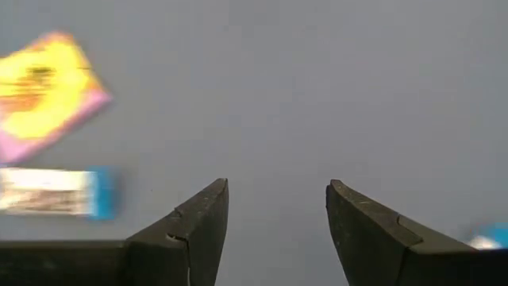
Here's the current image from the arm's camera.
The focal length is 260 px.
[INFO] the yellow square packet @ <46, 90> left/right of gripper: left
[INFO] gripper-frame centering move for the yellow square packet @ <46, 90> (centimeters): 16 to the left, 3 up
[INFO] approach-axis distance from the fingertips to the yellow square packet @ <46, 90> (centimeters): 9
